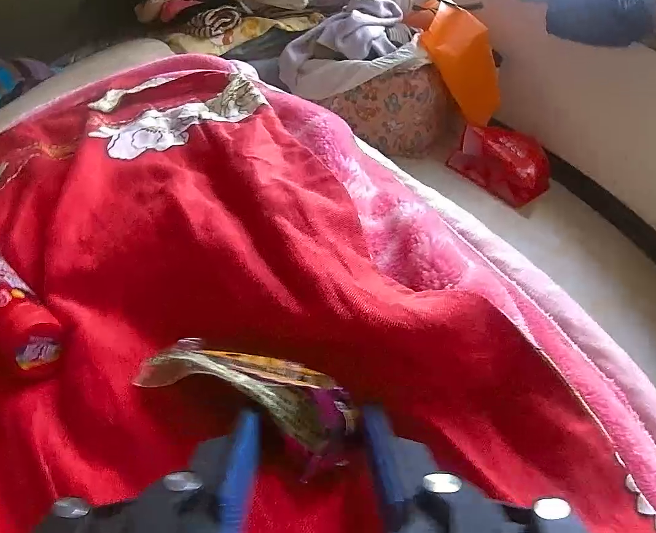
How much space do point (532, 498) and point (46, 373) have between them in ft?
0.64

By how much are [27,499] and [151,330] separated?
0.285 feet

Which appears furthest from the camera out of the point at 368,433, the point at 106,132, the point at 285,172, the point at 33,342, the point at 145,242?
the point at 106,132

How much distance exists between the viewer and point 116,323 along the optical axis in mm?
138

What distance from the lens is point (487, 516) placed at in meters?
0.06

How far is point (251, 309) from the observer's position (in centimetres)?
13.3

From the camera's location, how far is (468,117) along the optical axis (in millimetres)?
1189

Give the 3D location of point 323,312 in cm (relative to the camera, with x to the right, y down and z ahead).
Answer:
(-0.2, 1.5, 12.5)

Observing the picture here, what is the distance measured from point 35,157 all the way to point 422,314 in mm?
386

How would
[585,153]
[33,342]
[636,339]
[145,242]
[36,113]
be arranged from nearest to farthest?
1. [33,342]
2. [145,242]
3. [36,113]
4. [636,339]
5. [585,153]

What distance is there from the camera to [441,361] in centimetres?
11.7

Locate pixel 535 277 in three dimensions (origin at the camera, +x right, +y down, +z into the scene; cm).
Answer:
(11.2, 0.3, 18.2)

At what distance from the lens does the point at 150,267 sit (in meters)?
0.15

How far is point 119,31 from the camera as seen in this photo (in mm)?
1373

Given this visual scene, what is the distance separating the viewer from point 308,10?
4.194 ft

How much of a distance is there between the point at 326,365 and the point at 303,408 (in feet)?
0.06

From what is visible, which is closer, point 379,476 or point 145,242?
point 379,476

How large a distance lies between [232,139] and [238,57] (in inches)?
51.78

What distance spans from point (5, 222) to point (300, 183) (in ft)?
0.77

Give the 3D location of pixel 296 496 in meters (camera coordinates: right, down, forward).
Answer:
(-0.009, 0.069, 0.099)

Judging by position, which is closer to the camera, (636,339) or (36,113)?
(36,113)

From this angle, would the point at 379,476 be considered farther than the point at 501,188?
No

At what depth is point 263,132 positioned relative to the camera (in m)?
0.23
